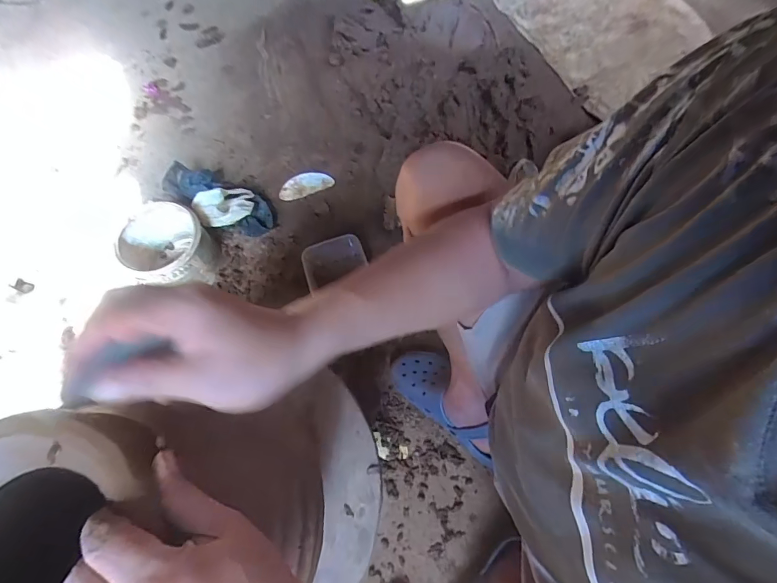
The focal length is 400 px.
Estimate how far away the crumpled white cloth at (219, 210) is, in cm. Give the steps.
Endpoints: (191, 206), (254, 206)
True size ≈ 14.2 cm
Apparent size = 254 - 191 = 63 px
Distance = focal length × true size / apparent size = 400 × 14.2 / 63 = 90.2 cm
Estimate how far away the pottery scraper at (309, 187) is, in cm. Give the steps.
Endpoints: (278, 197), (332, 177)
True size ≈ 14.7 cm
Apparent size = √((332 - 278)² + (197 - 177)²) = 58 px
Distance = focal length × true size / apparent size = 400 × 14.7 / 58 = 101.4 cm
